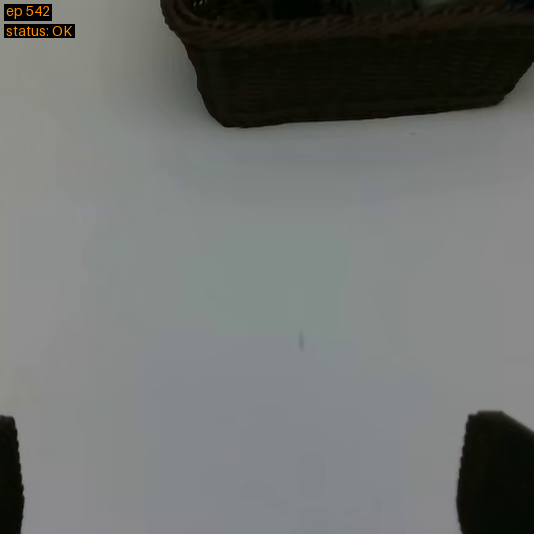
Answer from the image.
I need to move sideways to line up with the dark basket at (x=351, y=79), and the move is 9 cm right.
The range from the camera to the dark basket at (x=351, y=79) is 48 cm.
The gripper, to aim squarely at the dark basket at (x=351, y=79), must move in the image up.
